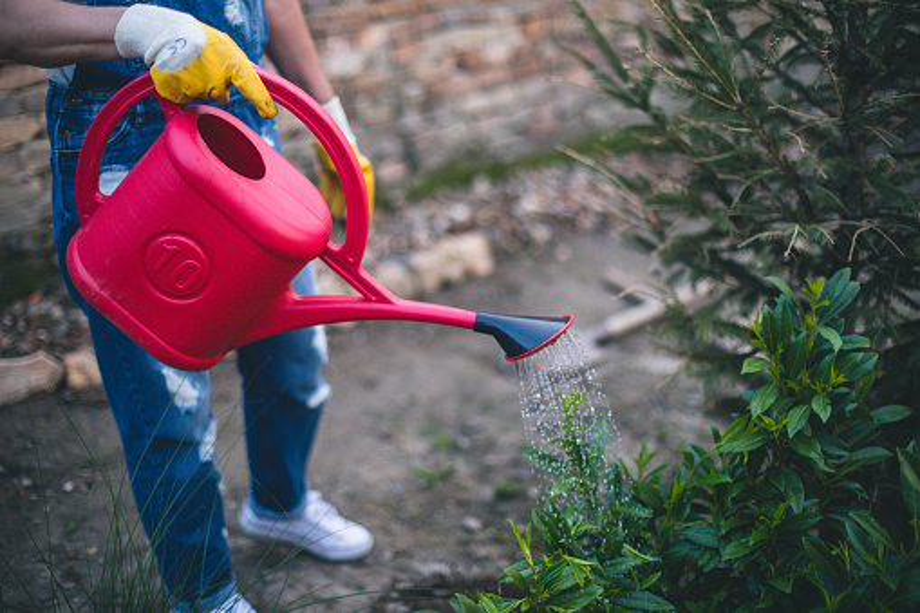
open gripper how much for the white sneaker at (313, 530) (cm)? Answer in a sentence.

The white sneaker at (313, 530) is approximately 10 centimetres in width.

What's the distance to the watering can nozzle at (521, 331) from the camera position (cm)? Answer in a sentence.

From the viewpoint of this photo, the watering can nozzle at (521, 331) is 122 centimetres away.

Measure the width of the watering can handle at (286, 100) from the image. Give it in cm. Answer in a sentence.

The estimated width of the watering can handle at (286, 100) is 32 centimetres.

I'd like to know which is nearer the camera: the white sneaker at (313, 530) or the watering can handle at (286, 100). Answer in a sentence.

Comparing how far the white sneaker at (313, 530) and the watering can handle at (286, 100) are from the camera, the nearer is the watering can handle.

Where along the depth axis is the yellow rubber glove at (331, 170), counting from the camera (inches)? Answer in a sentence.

The yellow rubber glove at (331, 170) sits 58 inches from the camera.

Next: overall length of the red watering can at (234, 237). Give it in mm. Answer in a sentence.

Along its longest axis, the red watering can at (234, 237) measures 574 millimetres.

